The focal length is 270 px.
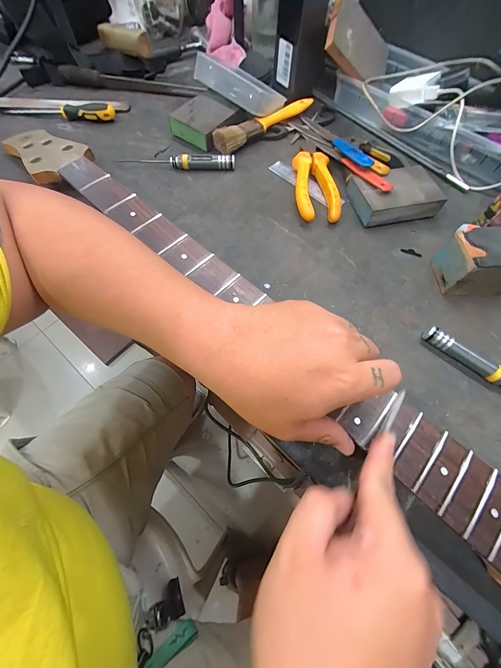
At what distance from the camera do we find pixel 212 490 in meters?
0.892

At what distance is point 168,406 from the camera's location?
47.4 cm

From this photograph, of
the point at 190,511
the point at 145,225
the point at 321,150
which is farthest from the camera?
the point at 190,511

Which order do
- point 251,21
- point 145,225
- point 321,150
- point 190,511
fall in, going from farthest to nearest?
point 190,511 > point 251,21 > point 321,150 > point 145,225

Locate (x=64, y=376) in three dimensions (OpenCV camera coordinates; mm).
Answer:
(-744, 170, 1097)

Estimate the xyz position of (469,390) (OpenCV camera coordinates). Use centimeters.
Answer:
(21.5, 5.5, 26.9)

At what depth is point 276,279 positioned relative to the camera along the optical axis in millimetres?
320

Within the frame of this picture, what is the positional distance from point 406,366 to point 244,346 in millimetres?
187

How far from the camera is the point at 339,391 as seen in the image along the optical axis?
180 millimetres

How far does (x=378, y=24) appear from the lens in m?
0.422

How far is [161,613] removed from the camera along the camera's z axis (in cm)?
39.0

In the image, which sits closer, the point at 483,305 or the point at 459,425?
the point at 459,425

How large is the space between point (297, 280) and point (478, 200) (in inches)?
11.34

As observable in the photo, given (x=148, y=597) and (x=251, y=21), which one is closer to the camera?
(x=148, y=597)

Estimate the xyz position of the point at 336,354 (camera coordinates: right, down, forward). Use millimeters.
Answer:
(57, 14, 184)

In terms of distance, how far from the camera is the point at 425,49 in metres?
0.414

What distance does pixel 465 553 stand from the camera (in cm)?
21.7

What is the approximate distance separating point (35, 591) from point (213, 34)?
0.770 metres

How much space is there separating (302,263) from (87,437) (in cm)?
38.8

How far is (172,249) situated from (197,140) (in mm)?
226

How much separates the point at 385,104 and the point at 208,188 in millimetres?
310

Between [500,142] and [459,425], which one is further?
[500,142]

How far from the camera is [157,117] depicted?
42.8 cm
